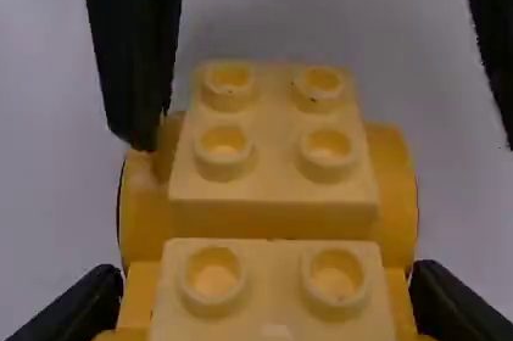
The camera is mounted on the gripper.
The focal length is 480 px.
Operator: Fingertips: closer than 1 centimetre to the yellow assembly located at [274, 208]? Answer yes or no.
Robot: no
